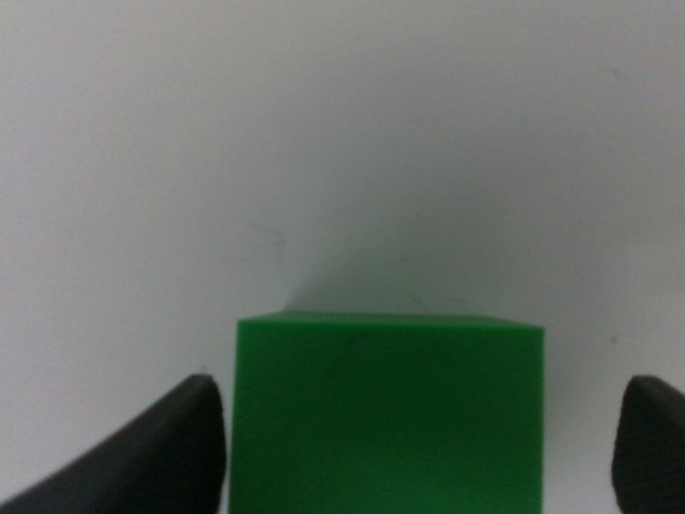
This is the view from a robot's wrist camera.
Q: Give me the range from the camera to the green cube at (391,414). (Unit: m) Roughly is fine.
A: Its depth is about 0.10 metres.
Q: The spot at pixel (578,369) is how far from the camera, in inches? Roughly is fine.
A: 6 inches or so.
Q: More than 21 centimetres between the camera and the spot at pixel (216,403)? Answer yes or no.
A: No.
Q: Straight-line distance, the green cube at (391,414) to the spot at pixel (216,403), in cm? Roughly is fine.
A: It comes to 3 centimetres.
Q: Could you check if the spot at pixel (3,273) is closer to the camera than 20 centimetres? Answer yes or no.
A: Yes.
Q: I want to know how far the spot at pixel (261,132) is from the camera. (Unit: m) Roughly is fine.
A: Depth: 0.16 metres.
